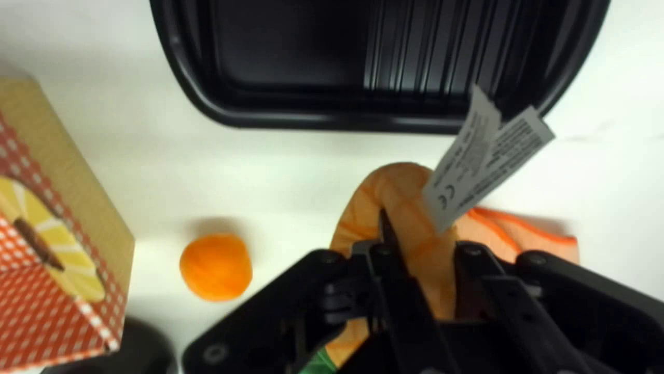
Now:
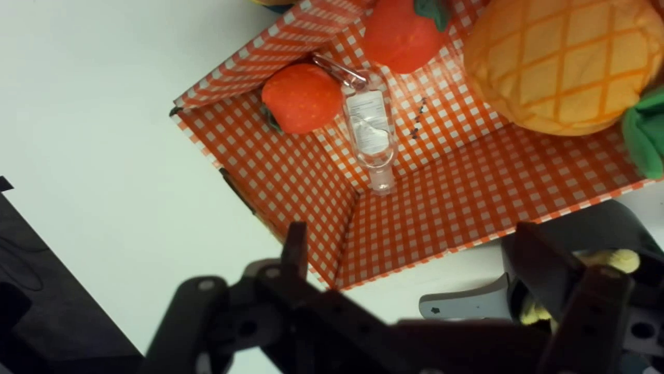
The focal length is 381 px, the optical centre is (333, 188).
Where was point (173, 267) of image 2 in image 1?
out of view
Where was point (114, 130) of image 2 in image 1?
out of view
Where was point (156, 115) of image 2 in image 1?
out of view
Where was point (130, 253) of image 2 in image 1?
out of view
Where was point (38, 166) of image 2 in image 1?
out of view
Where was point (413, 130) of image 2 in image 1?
out of view
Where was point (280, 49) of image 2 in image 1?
out of view
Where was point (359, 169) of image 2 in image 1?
out of view
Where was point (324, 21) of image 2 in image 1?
out of view
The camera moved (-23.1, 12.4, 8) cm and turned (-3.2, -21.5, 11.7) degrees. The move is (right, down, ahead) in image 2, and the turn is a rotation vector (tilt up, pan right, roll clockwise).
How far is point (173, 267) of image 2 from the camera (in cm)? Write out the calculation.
Match in image 1: out of view, so can't triangulate
Estimated depth ≈ 47.6 cm
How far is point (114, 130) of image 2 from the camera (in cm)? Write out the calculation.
Match in image 1: out of view, so can't triangulate
Estimated depth ≈ 37.8 cm
